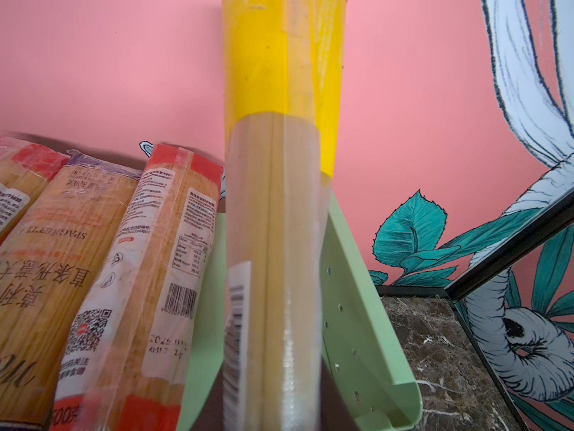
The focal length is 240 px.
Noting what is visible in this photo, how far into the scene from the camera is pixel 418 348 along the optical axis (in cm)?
53.9

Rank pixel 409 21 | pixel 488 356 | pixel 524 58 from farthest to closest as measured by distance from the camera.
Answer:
1. pixel 488 356
2. pixel 524 58
3. pixel 409 21

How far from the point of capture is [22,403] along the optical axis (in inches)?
4.77

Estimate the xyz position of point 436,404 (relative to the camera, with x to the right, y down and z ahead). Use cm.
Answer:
(27.4, 32.6, 47.4)

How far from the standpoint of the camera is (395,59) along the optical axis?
0.294 metres

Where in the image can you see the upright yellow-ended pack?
(276, 242)

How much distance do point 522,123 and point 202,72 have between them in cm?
46.0

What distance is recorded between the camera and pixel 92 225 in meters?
0.196

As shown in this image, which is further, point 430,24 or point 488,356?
point 488,356

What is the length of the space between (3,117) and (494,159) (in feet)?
2.285

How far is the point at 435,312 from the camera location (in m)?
0.611

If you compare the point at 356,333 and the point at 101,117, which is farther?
the point at 101,117

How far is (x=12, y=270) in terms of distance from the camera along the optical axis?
0.502ft

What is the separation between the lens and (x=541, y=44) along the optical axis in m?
0.306

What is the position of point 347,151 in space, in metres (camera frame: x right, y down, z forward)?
(0.091, -0.092, 0.372)

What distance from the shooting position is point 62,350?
14.2cm

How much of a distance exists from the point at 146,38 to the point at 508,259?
0.767 metres

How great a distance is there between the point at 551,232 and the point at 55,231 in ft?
2.536
